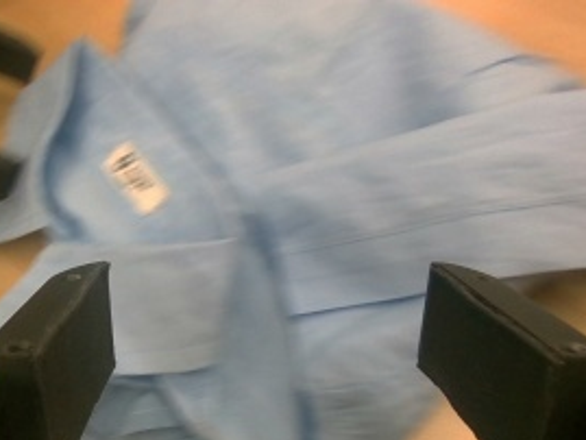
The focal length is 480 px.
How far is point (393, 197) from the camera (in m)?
0.17
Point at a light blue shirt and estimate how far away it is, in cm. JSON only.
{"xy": [489, 173], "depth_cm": 17.1}
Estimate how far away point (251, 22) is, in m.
0.22
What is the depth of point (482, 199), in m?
0.17
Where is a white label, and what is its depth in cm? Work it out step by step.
Position in the image: (131, 173)
Edge pixels: (122, 190), (149, 168)
Apparent size = sqrt((149 - 122)^2 + (190 - 168)^2) = 35 px
True size ≈ 1.5 cm
Distance from the camera = focal length * true size / apparent size = 480 * 1.5 / 35 = 20.6 cm
